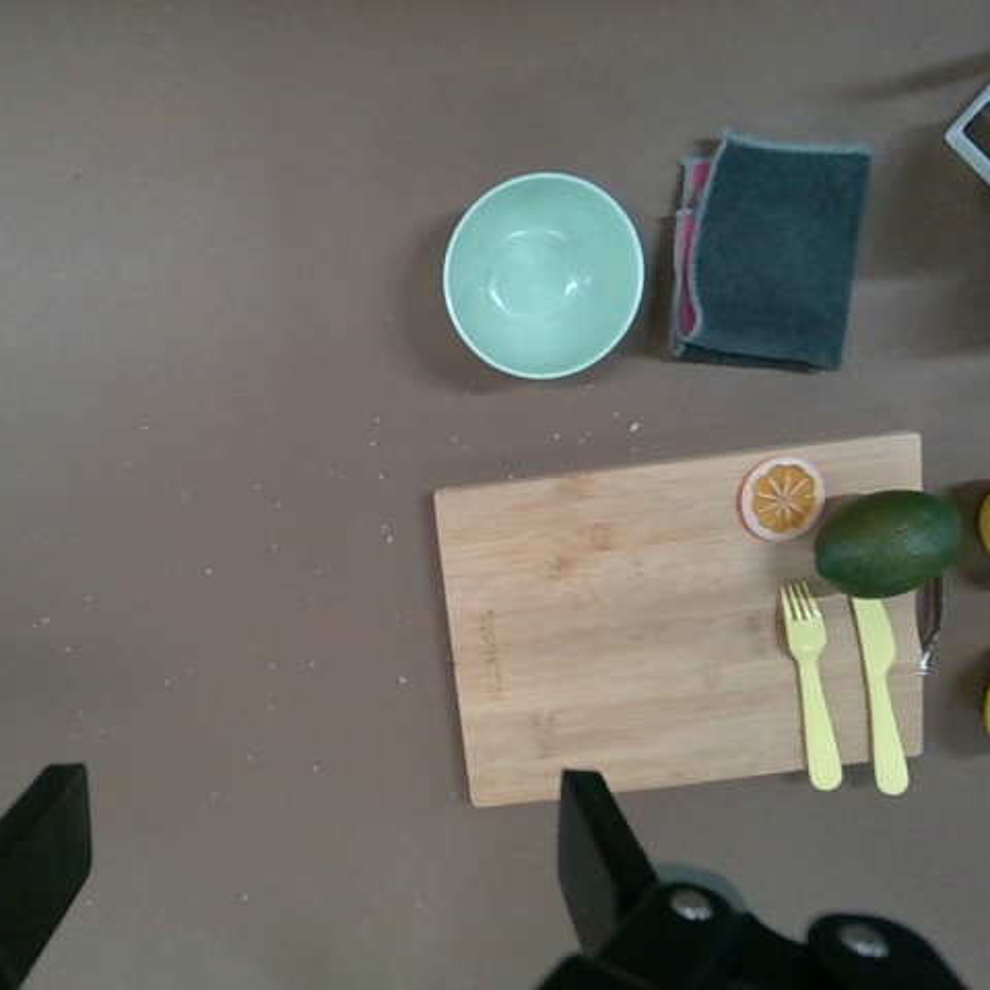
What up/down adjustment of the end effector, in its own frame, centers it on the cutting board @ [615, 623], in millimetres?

Down 74 millimeters

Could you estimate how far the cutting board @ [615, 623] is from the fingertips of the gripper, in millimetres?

Approx. 432 millimeters

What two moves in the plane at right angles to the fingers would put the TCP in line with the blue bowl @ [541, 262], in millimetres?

Right 116 millimeters / up 170 millimeters

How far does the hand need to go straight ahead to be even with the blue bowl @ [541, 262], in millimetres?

Approx. 372 millimeters

